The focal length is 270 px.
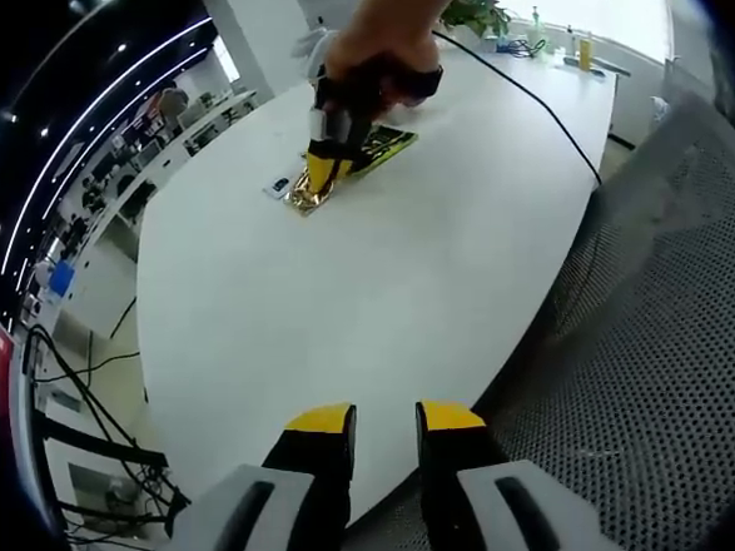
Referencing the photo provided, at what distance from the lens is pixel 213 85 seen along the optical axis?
11.676 ft

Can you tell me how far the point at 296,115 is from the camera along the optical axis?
572mm

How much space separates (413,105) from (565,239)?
0.189 meters

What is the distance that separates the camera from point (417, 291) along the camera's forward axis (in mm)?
193

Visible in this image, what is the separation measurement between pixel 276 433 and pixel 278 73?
10.047 ft

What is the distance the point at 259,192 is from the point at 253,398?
11.81 inches

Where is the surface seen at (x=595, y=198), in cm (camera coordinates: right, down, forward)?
(23.1, -8.2, 18.7)

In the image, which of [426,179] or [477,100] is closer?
[426,179]

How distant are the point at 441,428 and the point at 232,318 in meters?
0.223

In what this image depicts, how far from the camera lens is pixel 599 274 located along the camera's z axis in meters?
0.145

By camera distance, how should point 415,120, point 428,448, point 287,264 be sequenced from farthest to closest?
point 415,120 → point 287,264 → point 428,448

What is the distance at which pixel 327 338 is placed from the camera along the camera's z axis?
19.3cm

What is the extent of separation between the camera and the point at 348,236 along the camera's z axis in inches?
9.77

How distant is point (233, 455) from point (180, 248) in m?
0.352

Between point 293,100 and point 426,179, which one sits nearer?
point 426,179

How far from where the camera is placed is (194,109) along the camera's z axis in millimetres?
2670

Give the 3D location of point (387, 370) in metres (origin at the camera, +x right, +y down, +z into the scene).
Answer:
(0.013, 0.062, 0.166)

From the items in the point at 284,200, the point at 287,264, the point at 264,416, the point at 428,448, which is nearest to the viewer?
the point at 428,448

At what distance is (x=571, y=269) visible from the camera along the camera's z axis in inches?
6.34

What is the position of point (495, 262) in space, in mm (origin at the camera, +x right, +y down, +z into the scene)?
(98, -11, 186)

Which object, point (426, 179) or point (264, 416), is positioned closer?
point (264, 416)

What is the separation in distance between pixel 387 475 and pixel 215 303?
0.237 m

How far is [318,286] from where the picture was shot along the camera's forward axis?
0.224 meters
